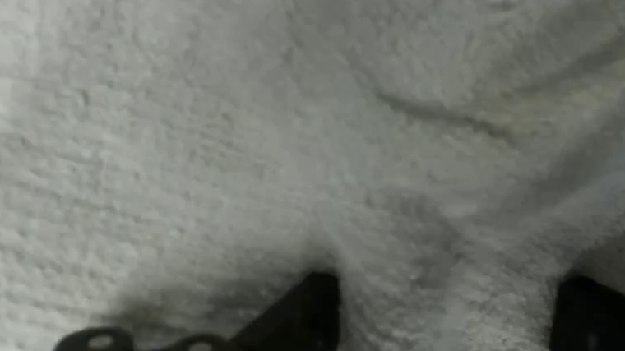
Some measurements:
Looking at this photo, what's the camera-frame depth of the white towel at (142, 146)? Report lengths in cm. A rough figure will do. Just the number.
14
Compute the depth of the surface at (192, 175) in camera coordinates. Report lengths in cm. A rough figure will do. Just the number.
14
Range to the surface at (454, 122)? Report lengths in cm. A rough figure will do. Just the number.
13
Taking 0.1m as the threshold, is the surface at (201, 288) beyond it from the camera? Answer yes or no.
Yes
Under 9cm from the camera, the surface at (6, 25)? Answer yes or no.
No
